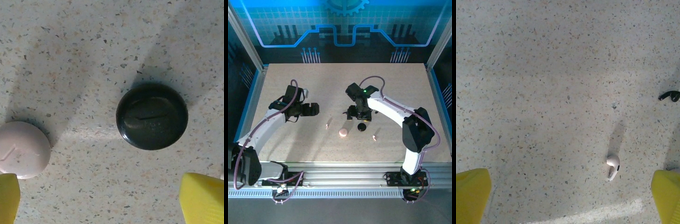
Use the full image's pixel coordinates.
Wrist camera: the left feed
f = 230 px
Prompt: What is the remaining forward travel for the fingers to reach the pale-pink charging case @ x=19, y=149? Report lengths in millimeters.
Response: 70 millimeters

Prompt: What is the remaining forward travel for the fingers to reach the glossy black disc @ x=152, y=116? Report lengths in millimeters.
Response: 64 millimeters

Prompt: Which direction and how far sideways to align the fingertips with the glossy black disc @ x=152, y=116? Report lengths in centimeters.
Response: right by 3.6 centimeters

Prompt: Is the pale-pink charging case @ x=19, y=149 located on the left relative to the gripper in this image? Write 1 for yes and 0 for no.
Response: 1

